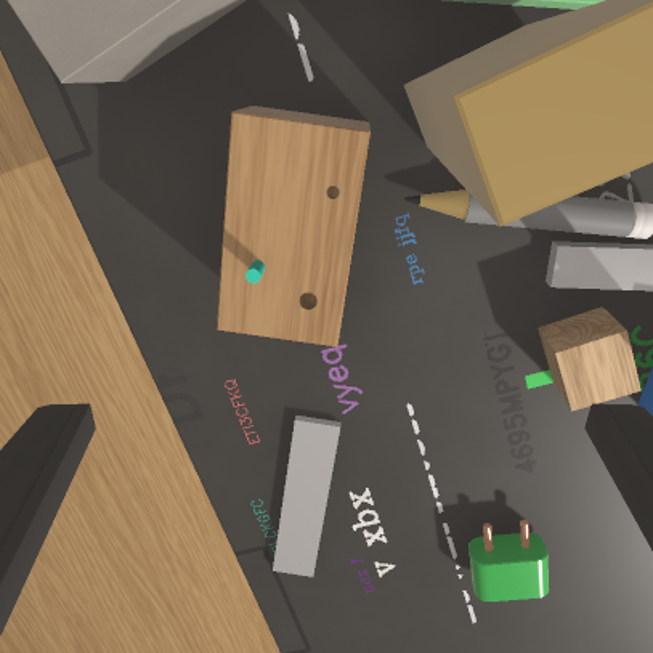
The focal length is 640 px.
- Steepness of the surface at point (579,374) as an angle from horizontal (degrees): 0
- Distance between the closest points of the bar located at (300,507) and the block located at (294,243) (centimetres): 6
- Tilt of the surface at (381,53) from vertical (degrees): 90
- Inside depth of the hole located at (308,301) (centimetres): 1
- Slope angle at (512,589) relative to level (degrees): 0
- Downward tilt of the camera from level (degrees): 69
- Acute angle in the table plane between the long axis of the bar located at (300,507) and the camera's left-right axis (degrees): 82
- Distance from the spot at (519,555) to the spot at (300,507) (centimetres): 12
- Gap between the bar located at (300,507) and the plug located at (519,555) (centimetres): 8
